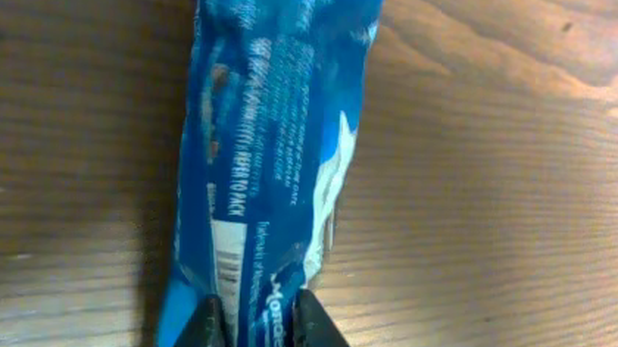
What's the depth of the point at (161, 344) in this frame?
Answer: approximately 124 mm
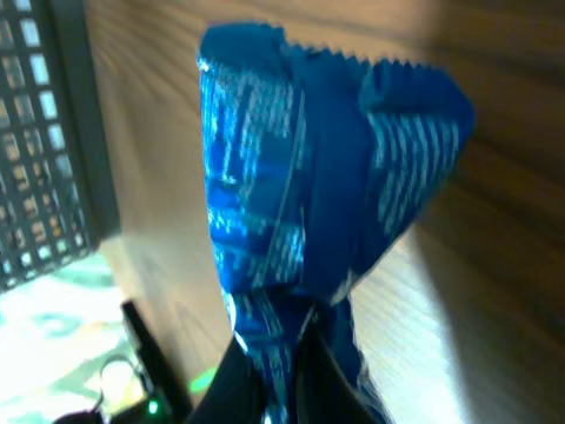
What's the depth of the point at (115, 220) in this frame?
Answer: approximately 509 mm
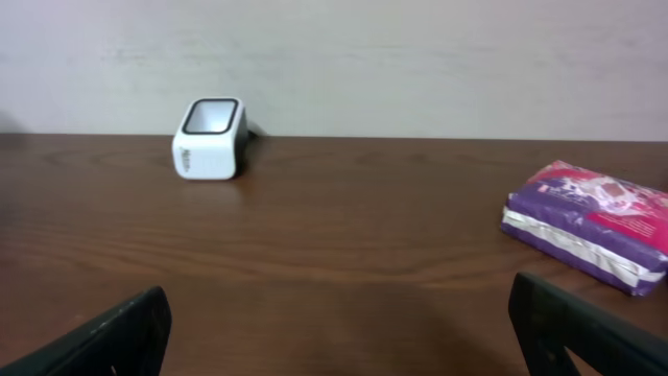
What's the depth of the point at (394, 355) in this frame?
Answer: approximately 255 mm
